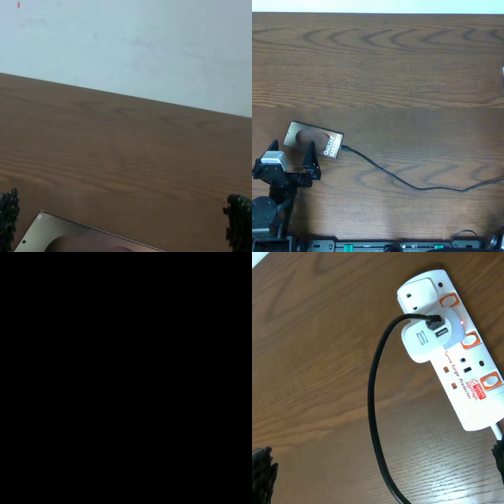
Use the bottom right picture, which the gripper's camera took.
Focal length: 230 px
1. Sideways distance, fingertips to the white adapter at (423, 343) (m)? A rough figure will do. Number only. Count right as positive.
0.05
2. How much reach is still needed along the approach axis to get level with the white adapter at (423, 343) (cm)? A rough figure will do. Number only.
18
